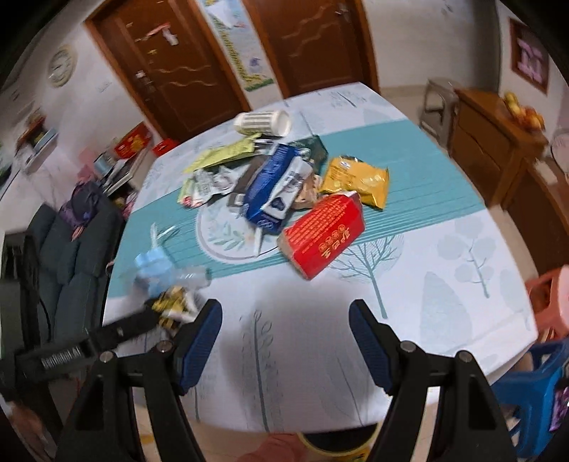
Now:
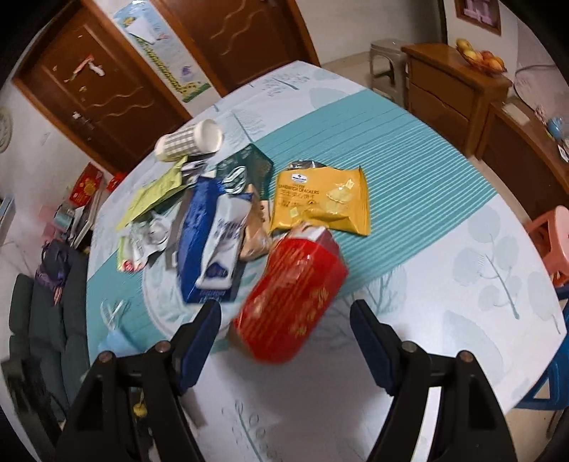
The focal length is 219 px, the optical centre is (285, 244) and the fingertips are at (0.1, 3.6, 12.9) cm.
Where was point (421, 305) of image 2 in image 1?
[411, 262]
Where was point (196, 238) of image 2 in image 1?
[270, 180]
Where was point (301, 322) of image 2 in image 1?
[328, 246]
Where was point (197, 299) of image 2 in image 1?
[257, 220]
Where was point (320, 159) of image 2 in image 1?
[361, 158]
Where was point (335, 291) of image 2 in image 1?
[354, 238]
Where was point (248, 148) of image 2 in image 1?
[314, 137]
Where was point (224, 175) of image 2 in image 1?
[297, 148]
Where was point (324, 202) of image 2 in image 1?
[358, 183]
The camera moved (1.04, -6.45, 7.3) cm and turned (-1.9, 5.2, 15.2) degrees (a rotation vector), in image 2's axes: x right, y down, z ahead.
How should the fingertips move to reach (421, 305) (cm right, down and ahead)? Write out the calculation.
Same point in image 1: (411, 262)
Lens distortion: too large to triangulate
Depth ≈ 13.1 cm
Right of the camera ≈ 9.8 cm
Down from the camera ≈ 4.4 cm
Offset = (right, down, depth) - fingertips = (9.8, 4.4, 13.1) - (0.1, 3.6, 12.9) = (9.7, 0.8, 0.2) cm
Between the fingers? no
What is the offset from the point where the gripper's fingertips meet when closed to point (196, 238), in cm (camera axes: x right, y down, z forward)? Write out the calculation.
Same point in image 1: (270, 180)
Lens distortion: small
Corrected for the turn = (270, 180) rotated by (1.9, -5.2, -15.2) degrees = (232, 180)
Disparity in y = 180 - 238 = -58 px
Pixels from centre = 180 - 244 = -64 px
Depth = (focal length · move down - pixels from centre · move ahead) / disparity = (219 · (-6.45) - (-64) · 7.3) / (-58) = (-1412.55 - (-467.2)) / (-58) = -945.35 / (-58) = 16.3 cm
Right of the camera ≈ -7.0 cm
Down from the camera ≈ -0.5 cm
Offset = (right, down, depth) - fingertips = (-7.0, -0.5, 16.3) - (0.1, 3.6, 12.9) = (-7.1, -4.1, 3.4) cm
Between the fingers? no
